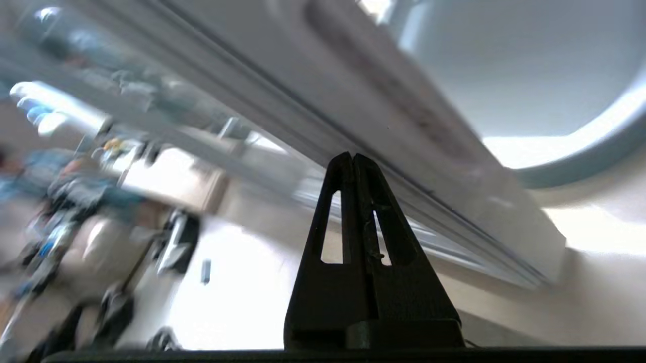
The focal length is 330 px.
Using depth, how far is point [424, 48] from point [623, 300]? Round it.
41 cm
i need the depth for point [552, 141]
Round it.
32 cm
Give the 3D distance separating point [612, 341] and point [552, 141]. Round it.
17 cm
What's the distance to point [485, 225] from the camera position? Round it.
17 cm
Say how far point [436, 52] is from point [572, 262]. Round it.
35 cm
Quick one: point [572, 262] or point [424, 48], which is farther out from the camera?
Point [424, 48]
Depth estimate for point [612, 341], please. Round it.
23 cm
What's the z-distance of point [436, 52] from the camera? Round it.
49 cm
